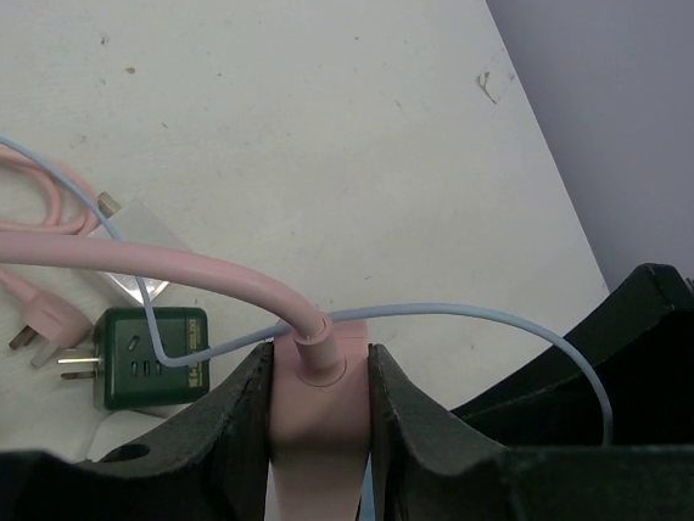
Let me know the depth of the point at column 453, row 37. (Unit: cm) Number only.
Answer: 61.4
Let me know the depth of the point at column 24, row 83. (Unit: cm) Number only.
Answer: 31.6
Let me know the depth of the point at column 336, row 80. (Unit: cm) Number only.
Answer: 47.7
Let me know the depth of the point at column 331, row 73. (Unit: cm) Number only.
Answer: 47.6
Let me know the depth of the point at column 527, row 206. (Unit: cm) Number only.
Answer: 61.2
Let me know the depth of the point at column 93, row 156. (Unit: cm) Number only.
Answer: 32.9
